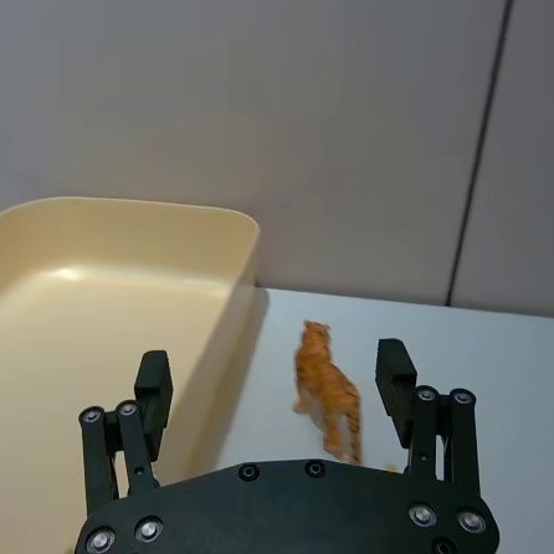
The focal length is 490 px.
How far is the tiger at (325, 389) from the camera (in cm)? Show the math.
True size: about 8.6 cm
Edge pixels: (324, 324), (327, 452)
Size in pixels = sqrt((327 - 324)^2 + (452 - 324)^2) = 128 px
Depth = focal length * true size / size in pixels = 490 * 8.6 / 128 = 32.9 cm
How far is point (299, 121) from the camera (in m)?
0.41
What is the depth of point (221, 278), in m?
0.48
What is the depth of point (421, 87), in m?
0.38
